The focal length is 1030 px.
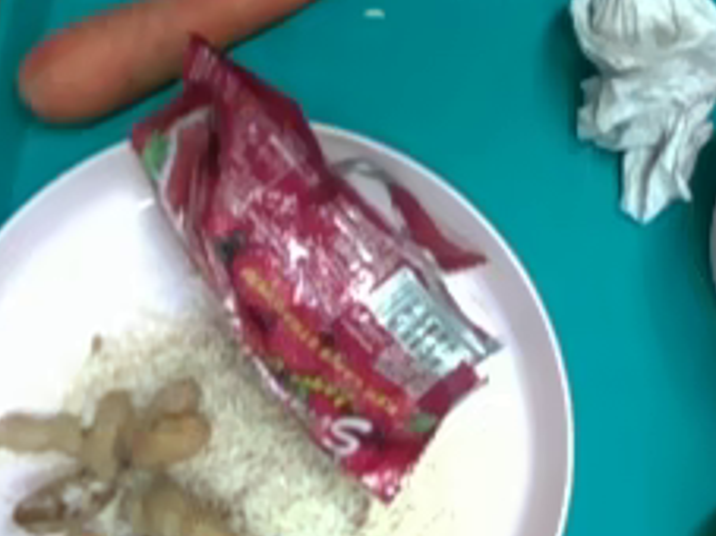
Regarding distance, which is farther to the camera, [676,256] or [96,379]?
[676,256]

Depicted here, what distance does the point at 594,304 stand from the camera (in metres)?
0.33

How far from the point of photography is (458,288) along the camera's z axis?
322 millimetres

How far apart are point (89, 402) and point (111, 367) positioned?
1.2 cm

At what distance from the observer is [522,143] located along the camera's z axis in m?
0.34

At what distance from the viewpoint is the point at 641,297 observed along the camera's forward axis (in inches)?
13.26

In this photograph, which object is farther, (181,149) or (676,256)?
(676,256)

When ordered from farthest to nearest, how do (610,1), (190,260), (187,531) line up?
1. (610,1)
2. (190,260)
3. (187,531)

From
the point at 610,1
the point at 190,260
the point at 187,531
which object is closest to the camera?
the point at 187,531

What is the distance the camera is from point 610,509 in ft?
1.06

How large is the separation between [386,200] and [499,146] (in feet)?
0.21

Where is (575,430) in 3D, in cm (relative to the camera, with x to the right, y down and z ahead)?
(6.9, 5.1, 32.6)

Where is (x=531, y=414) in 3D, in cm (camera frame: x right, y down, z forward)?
(5.3, 4.4, 31.4)

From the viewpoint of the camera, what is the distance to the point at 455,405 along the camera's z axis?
0.950ft

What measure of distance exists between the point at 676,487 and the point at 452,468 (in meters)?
0.07

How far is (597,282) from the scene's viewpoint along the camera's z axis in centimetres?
33.6

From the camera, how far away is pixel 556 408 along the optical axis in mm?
308

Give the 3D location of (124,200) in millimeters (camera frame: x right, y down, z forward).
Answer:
(-71, -21, 315)

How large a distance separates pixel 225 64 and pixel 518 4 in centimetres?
11.9

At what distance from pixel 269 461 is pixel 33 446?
0.226 ft

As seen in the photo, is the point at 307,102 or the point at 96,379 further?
the point at 307,102

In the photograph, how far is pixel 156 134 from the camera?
0.29m

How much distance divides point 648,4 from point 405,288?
125 millimetres
